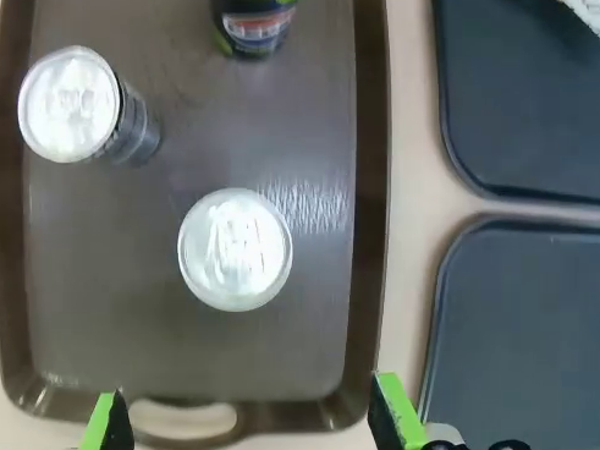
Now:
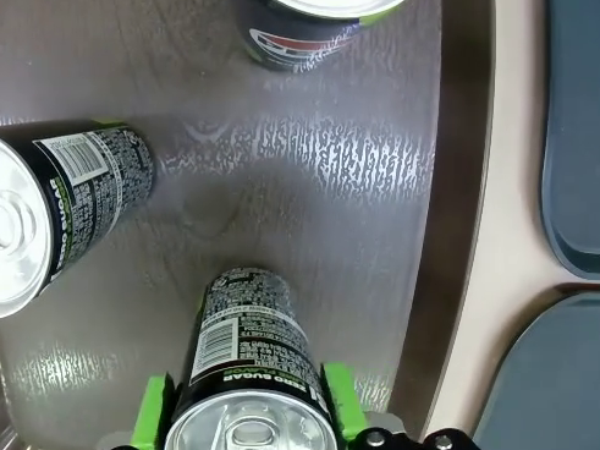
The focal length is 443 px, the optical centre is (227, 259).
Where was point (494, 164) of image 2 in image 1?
[403, 117]
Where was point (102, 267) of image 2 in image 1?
[121, 204]
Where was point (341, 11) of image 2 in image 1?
out of view
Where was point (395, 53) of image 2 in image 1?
[322, 46]
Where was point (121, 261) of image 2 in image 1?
[136, 198]
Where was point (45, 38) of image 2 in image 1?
[84, 44]
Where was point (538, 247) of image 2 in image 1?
[451, 178]
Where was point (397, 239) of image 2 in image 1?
[336, 172]
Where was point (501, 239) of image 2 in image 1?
[418, 171]
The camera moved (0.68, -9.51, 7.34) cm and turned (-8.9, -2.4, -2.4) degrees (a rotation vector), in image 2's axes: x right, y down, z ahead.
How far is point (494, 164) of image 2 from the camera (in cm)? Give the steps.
In image 1: (403, 117)
Lens distortion: too large to triangulate
Depth ≈ 20.4 cm
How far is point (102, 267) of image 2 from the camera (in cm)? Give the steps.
In image 1: (121, 204)
Lens distortion: small
Corrected for the turn = (121, 204) rotated by (8.9, 2.4, 2.4) degrees = (141, 129)
Shift in y = 129 − 267 = -138 px
Pixels from centre = 129 − 259 = -130 px
Depth = (focal length × move down − pixels from centre × move ahead) ÷ shift = (443 × (-9.51) − (-130) × 7.34) ÷ (-138) = (-4212.93 − (-954.2)) ÷ (-138) = -3258.73 ÷ (-138) = 23.6 cm
